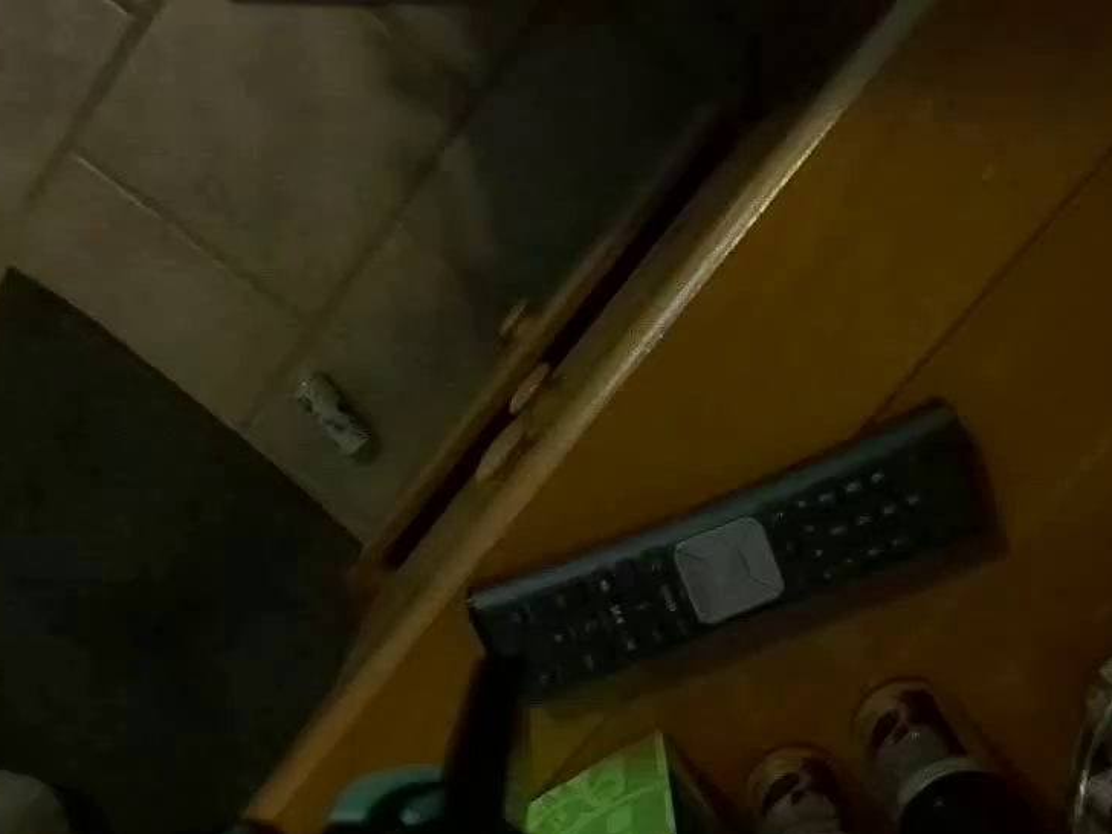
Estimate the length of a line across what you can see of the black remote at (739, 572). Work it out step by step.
Physical size ≈ 4.3 cm
Endpoints: (711, 504), (755, 612)
Size in the image = sqrt((755 - 711)^2 + (612 - 504)^2) = 117 px
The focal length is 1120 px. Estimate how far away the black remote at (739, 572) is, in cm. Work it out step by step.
Depth = focal length * physical size / size in the image = 1120 * 4.3 / 117 = 41.2 cm
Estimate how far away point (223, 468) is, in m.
1.326
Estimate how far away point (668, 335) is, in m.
0.405
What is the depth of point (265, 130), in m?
1.205
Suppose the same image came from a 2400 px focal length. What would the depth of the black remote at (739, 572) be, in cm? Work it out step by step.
Depth = focal length * physical size / size in the image = 2400 * 4.3 / 117 = 88.2 cm
